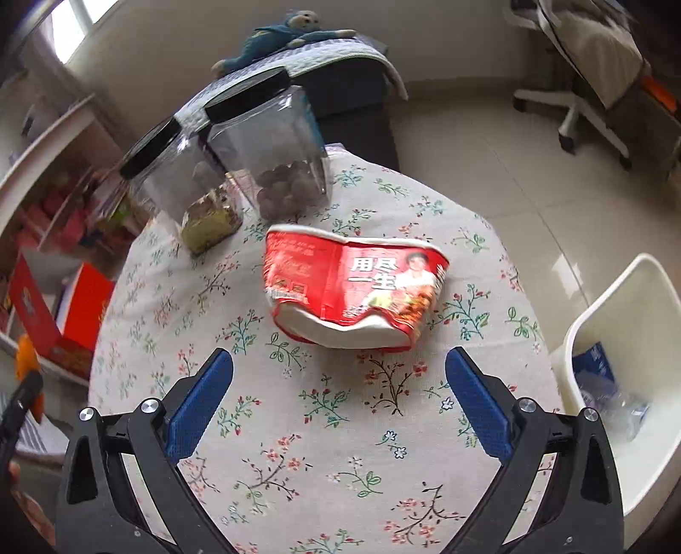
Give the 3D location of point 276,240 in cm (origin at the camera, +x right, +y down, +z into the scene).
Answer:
(-4.9, -2.9, 19.6)

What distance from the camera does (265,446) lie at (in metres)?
0.17

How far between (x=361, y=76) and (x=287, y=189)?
31.3 centimetres

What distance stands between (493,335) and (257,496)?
22.7 cm

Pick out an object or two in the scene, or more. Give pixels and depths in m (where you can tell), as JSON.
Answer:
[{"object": "white bin", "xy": [629, 366]}, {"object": "tablecloth", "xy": [323, 426], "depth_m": 0.173}, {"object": "crushed red noodle cup", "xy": [355, 287], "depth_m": 0.169}]

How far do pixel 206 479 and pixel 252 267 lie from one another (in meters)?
0.22

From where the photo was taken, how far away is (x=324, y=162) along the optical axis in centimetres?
28.4

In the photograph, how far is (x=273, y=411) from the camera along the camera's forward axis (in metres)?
0.19

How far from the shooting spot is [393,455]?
5.87 inches

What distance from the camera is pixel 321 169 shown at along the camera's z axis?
276mm

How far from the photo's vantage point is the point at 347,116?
0.46m

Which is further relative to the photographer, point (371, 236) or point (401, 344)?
point (371, 236)

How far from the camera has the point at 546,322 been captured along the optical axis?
0.38 meters

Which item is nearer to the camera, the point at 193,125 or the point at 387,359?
the point at 387,359

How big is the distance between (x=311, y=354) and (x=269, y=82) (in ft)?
0.77

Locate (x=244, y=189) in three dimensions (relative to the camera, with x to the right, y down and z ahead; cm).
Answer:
(-10.6, -9.7, 26.4)

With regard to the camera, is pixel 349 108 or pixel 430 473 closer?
pixel 430 473

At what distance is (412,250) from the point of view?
0.600 feet
